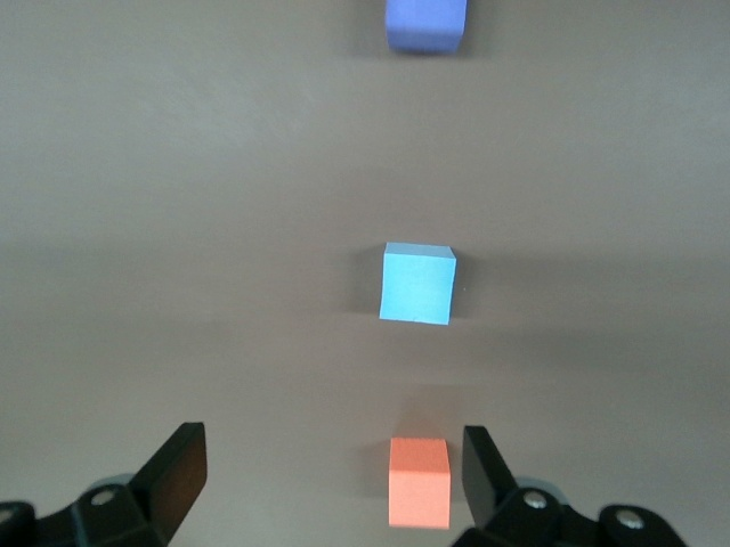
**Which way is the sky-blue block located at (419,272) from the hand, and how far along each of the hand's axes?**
Right: 5.7 cm, up: 3.6 cm and forward: 22.2 cm

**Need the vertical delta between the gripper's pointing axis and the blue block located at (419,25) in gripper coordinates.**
Up: 22.7 cm

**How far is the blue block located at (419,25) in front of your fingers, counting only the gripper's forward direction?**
19.3 cm

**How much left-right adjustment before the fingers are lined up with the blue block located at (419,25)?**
Right: 5.1 cm

